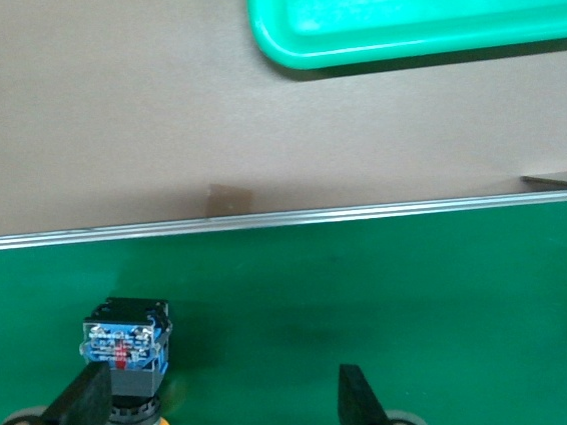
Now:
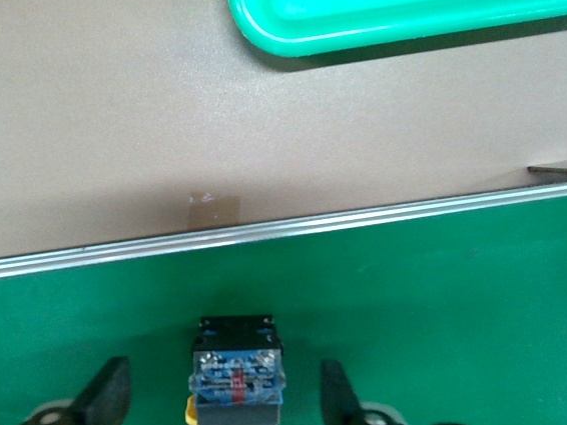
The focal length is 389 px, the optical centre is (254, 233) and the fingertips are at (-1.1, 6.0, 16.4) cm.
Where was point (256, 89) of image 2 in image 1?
[272, 95]
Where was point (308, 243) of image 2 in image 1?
[305, 232]
